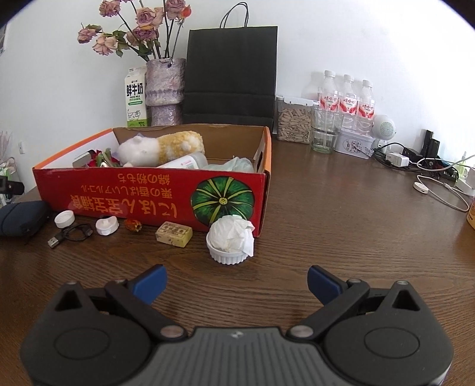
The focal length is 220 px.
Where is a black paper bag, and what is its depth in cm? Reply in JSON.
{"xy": [230, 77], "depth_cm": 51.5}
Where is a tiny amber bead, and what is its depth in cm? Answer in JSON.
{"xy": [134, 226], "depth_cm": 21.5}
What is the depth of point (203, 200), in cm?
20.5
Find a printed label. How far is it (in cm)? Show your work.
Pixel: (174, 234)
Edges: (171, 245), (176, 223)
Size in pixels = sqrt((176 - 171)^2 + (245 - 223)^2) = 23 px
Actual size ≈ 2.3 cm
Depth = focal length * actual size / size in pixels = 220 * 2.3 / 23 = 22.0 cm
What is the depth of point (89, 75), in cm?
64.0
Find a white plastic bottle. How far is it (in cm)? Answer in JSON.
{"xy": [185, 162], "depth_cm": 24.3}
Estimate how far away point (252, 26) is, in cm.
49.5
